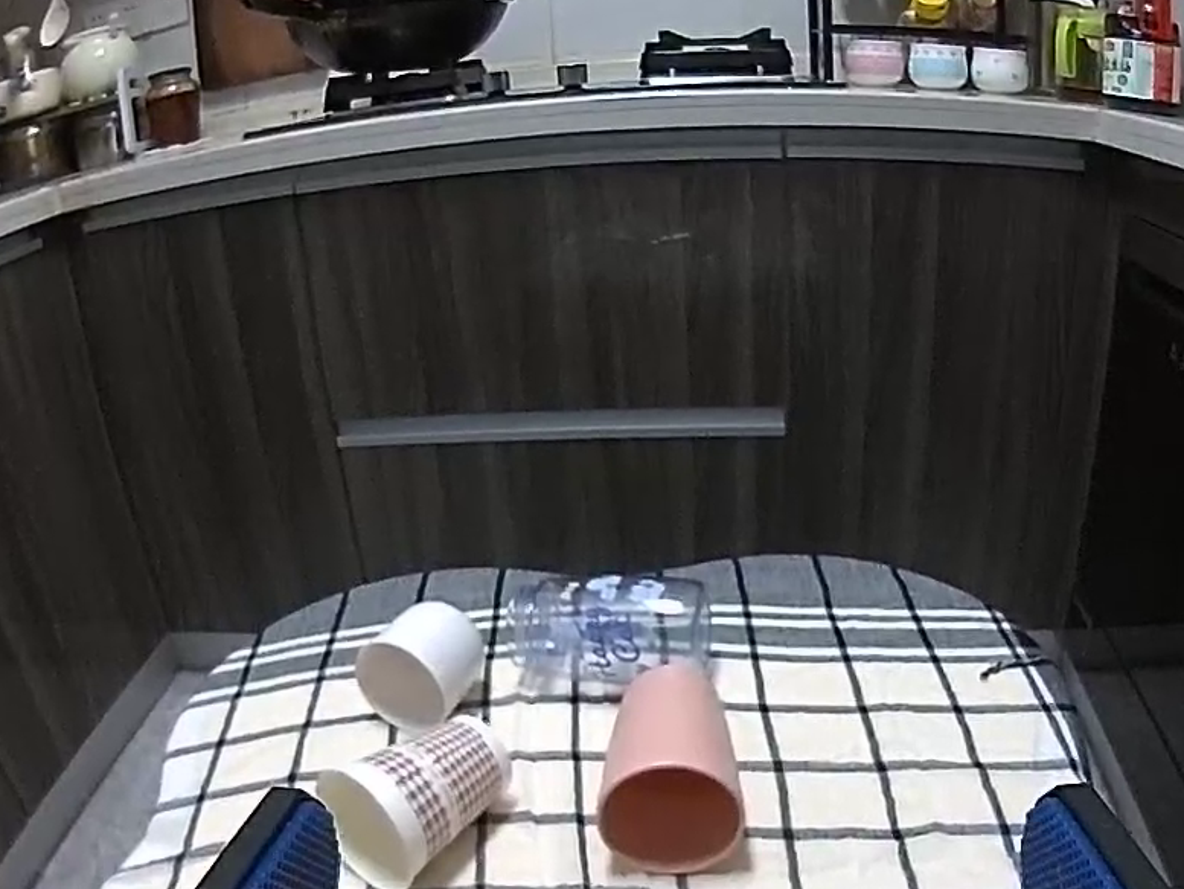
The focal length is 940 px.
Approaching the pink cup at <668, 796> to sweep it over to the white cup at <422, 659>: come at it from the right or left, in camera terms? -> Right
Printed on a clear overhead transparency and flipped over, which side of the white cup at <422, 659> would the pink cup at <668, 796> show up on, left or right? -> Left
